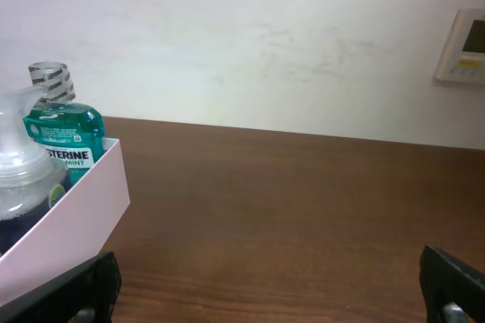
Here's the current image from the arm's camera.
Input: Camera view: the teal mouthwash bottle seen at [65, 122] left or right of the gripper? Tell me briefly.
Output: My answer: left.
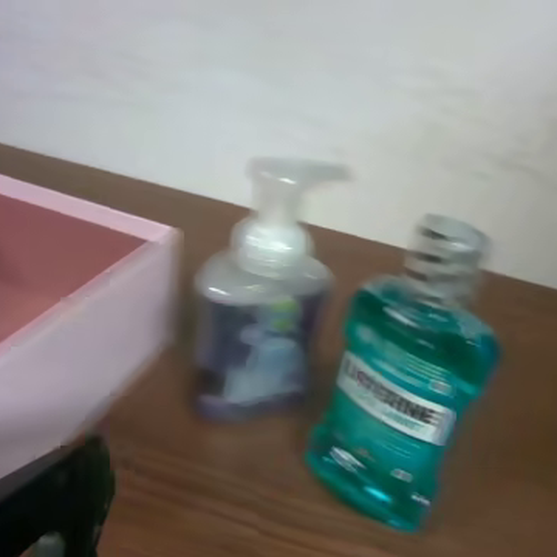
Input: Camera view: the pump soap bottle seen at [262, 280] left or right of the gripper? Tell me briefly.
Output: My answer: left.
